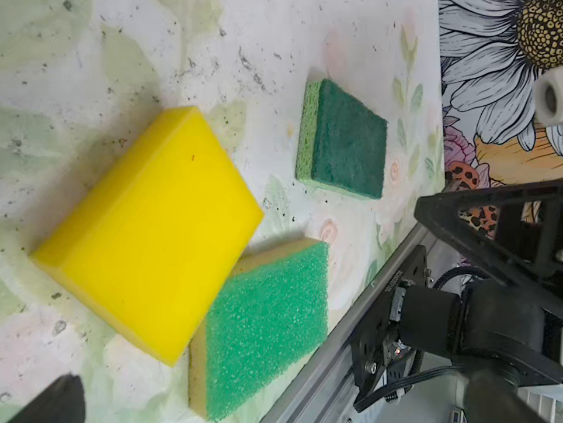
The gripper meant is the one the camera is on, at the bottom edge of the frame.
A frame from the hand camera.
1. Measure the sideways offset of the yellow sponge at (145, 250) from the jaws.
54 millimeters left
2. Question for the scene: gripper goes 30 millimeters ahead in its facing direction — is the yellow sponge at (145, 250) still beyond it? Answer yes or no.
Yes
